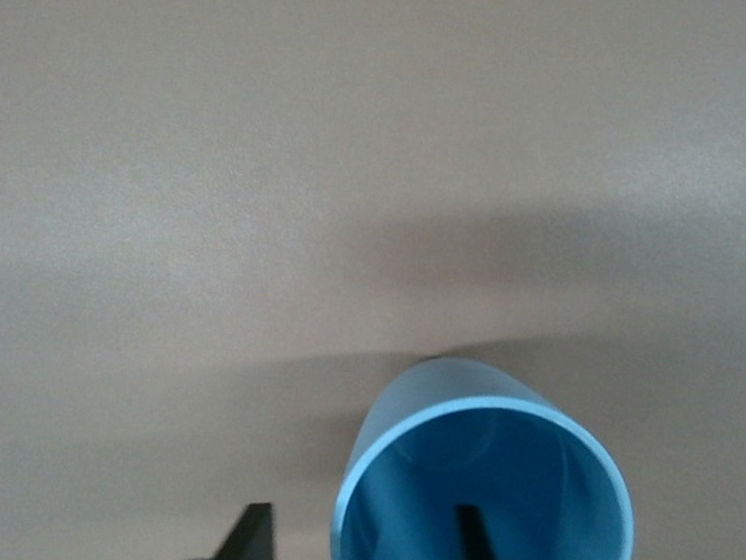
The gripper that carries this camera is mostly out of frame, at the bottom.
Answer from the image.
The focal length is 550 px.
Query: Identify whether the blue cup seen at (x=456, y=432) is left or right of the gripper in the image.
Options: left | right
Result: right
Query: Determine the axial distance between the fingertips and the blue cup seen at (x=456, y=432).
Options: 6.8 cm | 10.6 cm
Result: 6.8 cm
